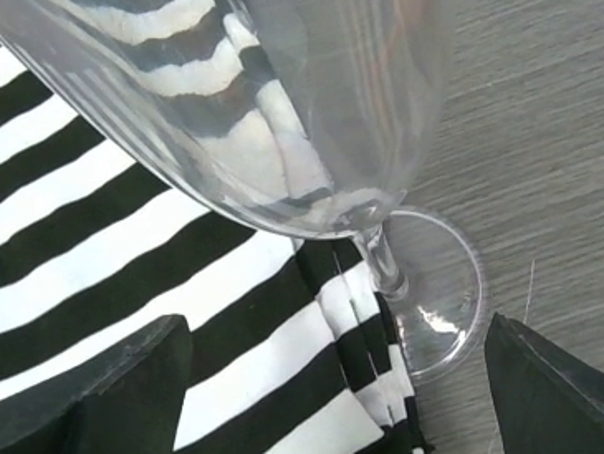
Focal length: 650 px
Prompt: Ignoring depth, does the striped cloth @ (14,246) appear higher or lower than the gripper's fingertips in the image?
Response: The striped cloth @ (14,246) is higher in the image.

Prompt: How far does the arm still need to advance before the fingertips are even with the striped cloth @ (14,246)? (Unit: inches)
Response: Roughly 3.7 inches.

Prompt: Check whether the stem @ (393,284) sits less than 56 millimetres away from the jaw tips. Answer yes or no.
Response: No

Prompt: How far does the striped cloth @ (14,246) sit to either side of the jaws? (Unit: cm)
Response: About 13.6 centimetres to the left.

